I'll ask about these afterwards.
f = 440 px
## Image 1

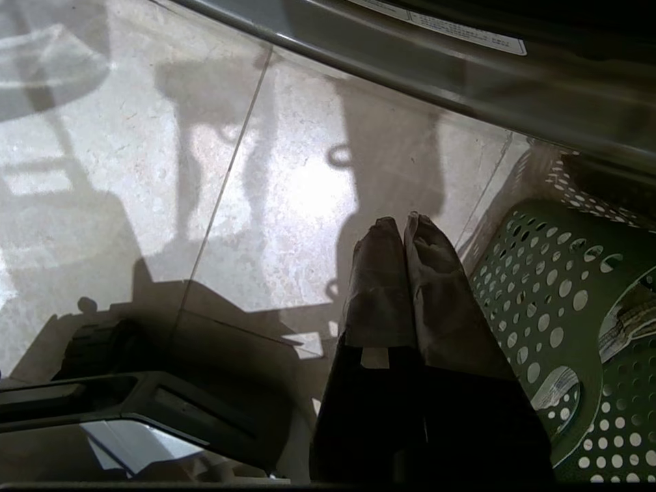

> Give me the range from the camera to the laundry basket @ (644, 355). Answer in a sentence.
By my estimate, the laundry basket @ (644, 355) is 577 millimetres from the camera.
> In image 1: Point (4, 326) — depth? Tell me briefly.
Point (4, 326) sits 675 millimetres from the camera.
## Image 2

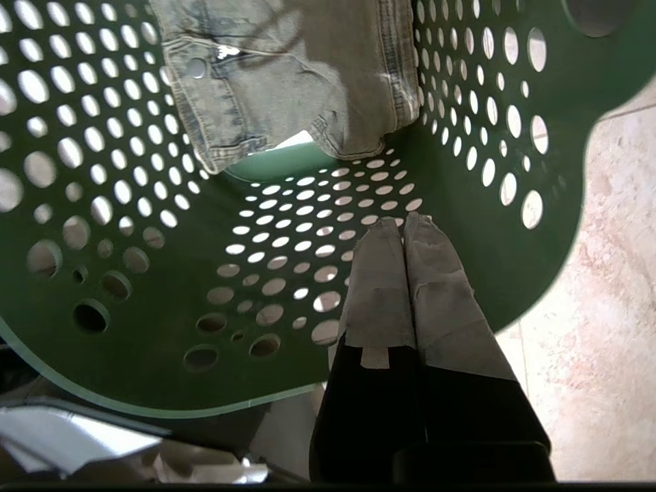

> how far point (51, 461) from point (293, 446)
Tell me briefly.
Going straight from point (51, 461) to point (293, 446) covers 221 millimetres.
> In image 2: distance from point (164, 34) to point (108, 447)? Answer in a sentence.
Taking depth into account, point (164, 34) and point (108, 447) are 330 millimetres apart.
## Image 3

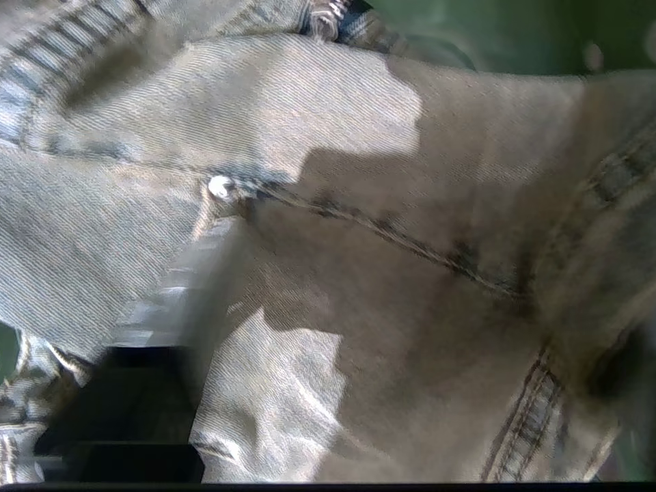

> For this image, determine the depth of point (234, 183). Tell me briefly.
The distance from the camera to point (234, 183) is 148 millimetres.
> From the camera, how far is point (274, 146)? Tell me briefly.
The range from the camera to point (274, 146) is 153 millimetres.
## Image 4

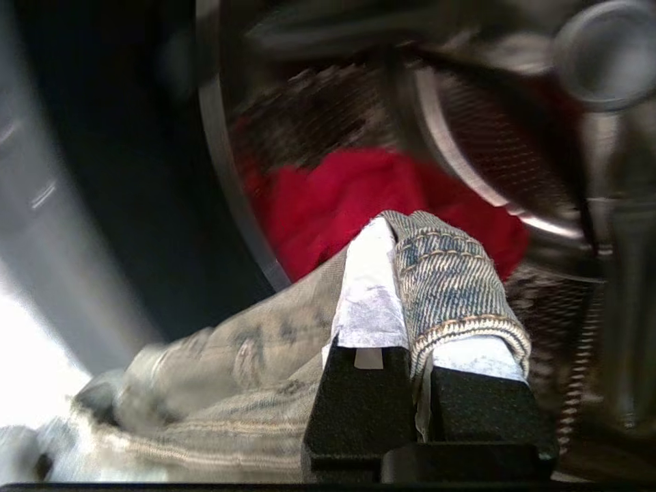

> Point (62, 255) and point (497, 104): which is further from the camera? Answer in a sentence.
Of point (62, 255) and point (497, 104), the one with the larger depth is point (497, 104).
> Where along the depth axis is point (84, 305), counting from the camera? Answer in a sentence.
Relative to the camera, point (84, 305) sits at a depth of 324 millimetres.
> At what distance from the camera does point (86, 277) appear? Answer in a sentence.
From where the picture was taken, point (86, 277) is about 320 millimetres away.
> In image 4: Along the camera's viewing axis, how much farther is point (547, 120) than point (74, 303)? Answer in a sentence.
The depth of point (547, 120) exceeds that of point (74, 303) by 221 millimetres.
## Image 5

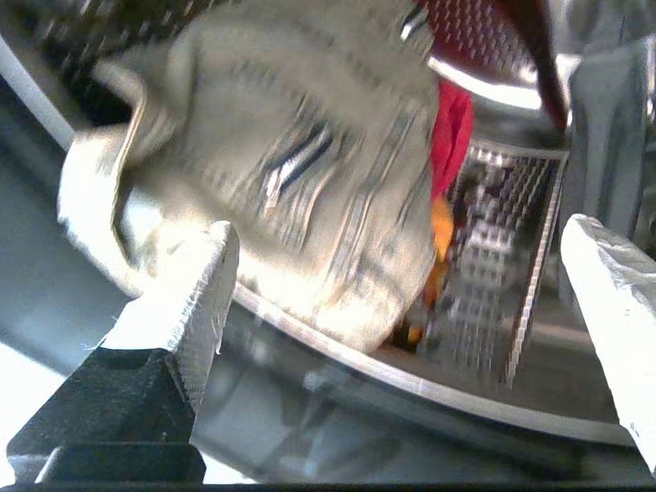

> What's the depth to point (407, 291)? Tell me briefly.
Point (407, 291) has a depth from the camera of 282 millimetres.
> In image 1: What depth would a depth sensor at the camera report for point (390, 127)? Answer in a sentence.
The estimated depth of point (390, 127) from the camera is 591 millimetres.
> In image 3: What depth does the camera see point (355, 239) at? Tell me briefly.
The depth at point (355, 239) is 146 millimetres.
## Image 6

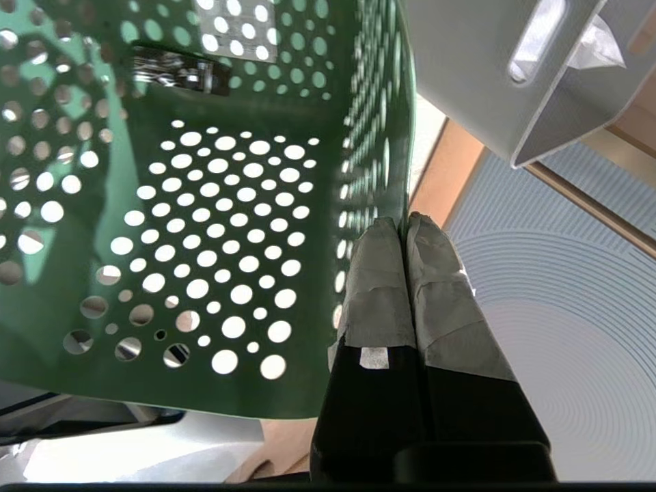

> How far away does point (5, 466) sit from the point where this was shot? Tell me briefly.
Point (5, 466) is at a depth of 363 millimetres.
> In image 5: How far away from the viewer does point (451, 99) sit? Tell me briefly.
In camera coordinates, point (451, 99) has a depth of 369 millimetres.
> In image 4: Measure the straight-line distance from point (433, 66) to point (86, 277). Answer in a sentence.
Measured in 3D, the distance from point (433, 66) to point (86, 277) is 466 millimetres.
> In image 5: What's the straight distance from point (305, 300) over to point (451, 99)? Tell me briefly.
The distance from point (305, 300) to point (451, 99) is 220 millimetres.
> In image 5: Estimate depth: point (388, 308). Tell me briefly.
Point (388, 308) lies at roughly 280 millimetres from the camera.
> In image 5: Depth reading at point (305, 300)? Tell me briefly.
From the lens, point (305, 300) is about 281 millimetres away.
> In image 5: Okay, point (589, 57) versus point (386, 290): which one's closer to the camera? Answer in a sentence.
The nearer to the camera, of point (589, 57) and point (386, 290), is point (386, 290).
